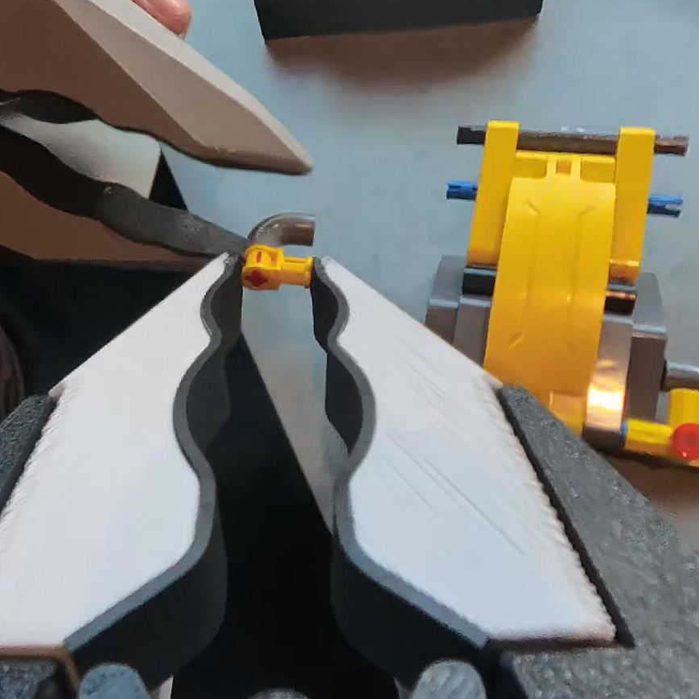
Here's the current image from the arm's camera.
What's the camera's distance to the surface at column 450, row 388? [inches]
3.9 in, roughly.

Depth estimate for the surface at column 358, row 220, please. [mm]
210 mm.

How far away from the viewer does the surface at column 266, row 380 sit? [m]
0.187 m.

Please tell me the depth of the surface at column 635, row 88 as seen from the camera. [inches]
Looks like 8.8 in.

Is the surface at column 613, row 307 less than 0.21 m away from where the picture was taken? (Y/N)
Y.

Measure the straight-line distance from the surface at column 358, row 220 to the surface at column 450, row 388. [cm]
Estimated: 12.1 cm.

